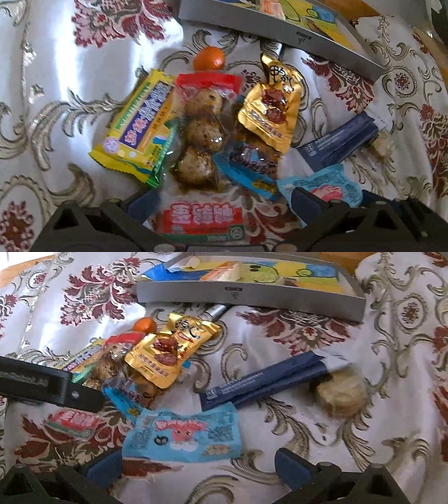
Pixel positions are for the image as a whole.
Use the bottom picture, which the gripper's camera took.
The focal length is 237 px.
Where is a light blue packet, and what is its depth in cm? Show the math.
Location: (183, 437)
Edges: (124, 440), (239, 430)
Span in pixels = √((239 - 124)² + (440 - 430)²) = 115 px
Actual span ≈ 8.9 cm
Depth = focal length · actual span / span in pixels = 237 · 8.9 / 115 = 18.3 cm
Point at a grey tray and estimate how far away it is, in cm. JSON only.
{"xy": [246, 294], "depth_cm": 29.1}
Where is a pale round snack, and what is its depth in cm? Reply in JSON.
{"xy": [343, 392], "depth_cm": 18.4}
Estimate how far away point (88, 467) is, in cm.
8.9
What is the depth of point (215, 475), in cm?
14.1
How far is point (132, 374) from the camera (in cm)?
24.6
